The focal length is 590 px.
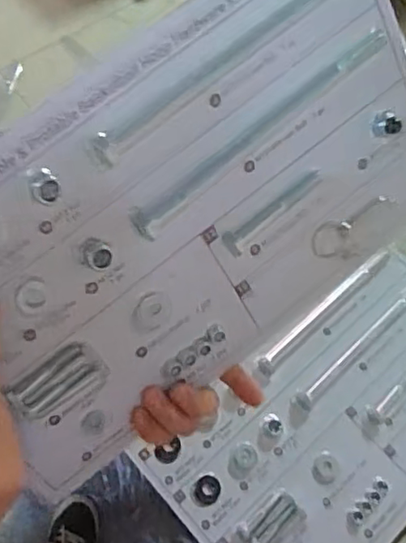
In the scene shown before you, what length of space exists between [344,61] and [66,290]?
25.3cm

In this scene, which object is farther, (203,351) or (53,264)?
(203,351)

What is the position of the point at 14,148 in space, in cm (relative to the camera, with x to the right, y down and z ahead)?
(-11.3, -7.4, 34.4)

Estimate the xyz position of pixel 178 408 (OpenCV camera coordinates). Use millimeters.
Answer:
(-20, 104, 449)

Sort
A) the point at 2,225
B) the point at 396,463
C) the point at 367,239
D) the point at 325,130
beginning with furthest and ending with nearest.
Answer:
the point at 396,463
the point at 367,239
the point at 325,130
the point at 2,225

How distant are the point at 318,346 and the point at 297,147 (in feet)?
1.049

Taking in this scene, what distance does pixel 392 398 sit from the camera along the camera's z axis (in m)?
0.680

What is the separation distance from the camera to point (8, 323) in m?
0.377

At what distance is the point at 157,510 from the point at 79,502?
20.1cm

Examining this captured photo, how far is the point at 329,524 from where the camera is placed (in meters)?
0.613

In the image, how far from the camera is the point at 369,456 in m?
0.646

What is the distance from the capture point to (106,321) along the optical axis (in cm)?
40.4

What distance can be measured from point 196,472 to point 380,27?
1.445 ft

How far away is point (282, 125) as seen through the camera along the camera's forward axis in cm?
42.3

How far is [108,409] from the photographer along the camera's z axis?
0.437 meters

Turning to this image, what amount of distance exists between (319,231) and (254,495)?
0.299m

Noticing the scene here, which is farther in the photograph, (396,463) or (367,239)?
(396,463)

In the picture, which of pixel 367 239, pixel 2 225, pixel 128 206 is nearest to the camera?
pixel 2 225

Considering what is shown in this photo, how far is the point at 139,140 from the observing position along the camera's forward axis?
37.5cm

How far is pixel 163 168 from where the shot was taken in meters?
0.391

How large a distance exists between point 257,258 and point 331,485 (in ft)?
1.005

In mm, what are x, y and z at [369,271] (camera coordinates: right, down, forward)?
(199, 0, 743)
